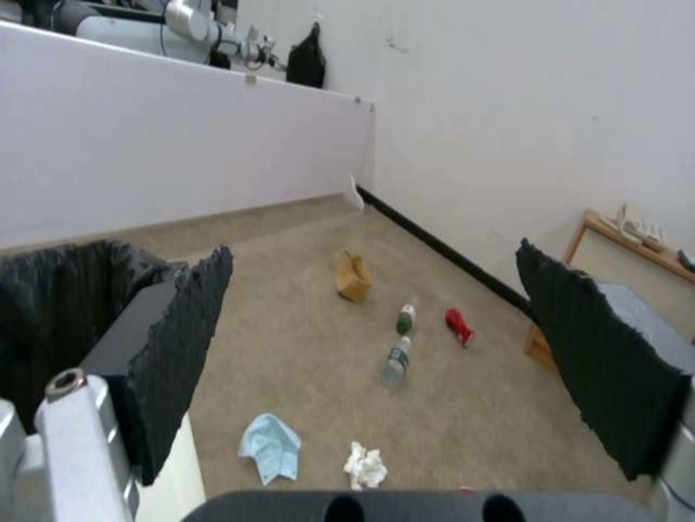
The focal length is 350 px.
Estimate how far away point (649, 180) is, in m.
1.344
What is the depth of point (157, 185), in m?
1.119
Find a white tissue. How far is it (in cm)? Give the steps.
Position in the image: (365, 466)
Edge pixels: (346, 463), (385, 475)
Apparent size = √((385 − 346)² + (475 − 463)²) = 41 px
Real size ≈ 8.9 cm
Depth = focal length × real size ÷ apparent size = 350 × 8.9 ÷ 41 = 76.0 cm
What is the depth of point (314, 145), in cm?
165.7
